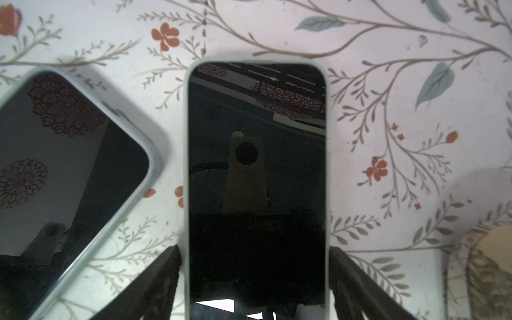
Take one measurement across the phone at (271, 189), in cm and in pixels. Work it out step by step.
True span ≈ 7.7 cm
Endpoints: (185, 190), (325, 189)
Span in the image = √((325 - 185)² + (190 - 189)²) = 140 px
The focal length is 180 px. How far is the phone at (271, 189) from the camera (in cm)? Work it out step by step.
Depth = focal length × true span / span in the image = 180 × 7.7 / 140 = 9.9 cm
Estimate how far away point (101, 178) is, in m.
0.09
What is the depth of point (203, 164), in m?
0.10
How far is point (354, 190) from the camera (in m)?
0.11
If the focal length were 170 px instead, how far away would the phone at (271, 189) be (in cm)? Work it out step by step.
Depth = focal length × true span / span in the image = 170 × 7.7 / 140 = 9.3 cm
